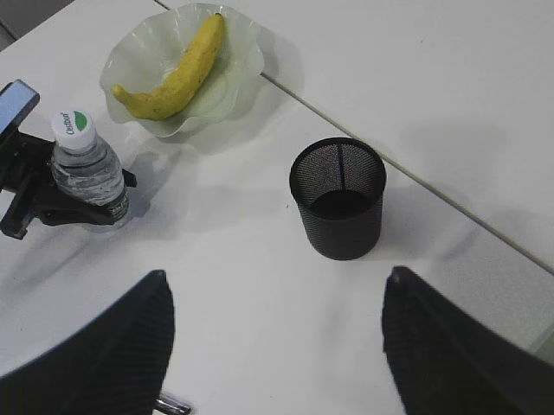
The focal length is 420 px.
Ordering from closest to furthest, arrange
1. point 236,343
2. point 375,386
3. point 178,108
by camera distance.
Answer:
point 375,386
point 236,343
point 178,108

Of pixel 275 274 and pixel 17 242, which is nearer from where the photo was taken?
pixel 275 274

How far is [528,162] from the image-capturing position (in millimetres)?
450

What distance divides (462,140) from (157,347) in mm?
452

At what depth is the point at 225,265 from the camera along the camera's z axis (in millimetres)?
459

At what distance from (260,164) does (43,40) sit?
0.497 meters

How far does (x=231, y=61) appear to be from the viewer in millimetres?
595

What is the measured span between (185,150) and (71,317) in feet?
0.765

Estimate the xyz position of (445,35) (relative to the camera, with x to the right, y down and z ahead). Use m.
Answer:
(0.216, -0.202, 0.558)

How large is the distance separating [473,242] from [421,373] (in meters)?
0.364

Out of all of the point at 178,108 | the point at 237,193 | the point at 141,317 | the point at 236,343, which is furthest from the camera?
the point at 178,108

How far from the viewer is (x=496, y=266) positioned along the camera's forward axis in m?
0.405

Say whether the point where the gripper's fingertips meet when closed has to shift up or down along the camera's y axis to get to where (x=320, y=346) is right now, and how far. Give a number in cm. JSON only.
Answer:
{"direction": "down", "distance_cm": 12.0}

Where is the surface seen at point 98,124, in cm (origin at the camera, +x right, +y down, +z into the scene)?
(-25.6, -9.5, 60.7)

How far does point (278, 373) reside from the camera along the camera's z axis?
1.299 ft

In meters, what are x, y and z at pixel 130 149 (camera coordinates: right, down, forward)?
(-0.199, -0.056, 0.570)

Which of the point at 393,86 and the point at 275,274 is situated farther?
the point at 393,86

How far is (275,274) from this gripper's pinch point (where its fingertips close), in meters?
0.327

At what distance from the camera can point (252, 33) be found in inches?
21.77

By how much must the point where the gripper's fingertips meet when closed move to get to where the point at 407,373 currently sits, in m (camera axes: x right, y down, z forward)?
(0.032, 0.018, -0.020)

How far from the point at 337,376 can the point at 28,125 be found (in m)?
0.557

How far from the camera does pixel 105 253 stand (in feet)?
1.627

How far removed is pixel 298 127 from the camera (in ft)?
1.742

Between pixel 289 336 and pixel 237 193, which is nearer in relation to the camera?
pixel 289 336

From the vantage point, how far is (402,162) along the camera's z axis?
1.575 feet

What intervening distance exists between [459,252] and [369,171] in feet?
0.397

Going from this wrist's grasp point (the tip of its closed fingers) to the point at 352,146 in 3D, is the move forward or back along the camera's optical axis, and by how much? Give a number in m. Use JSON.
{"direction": "forward", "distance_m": 0.272}
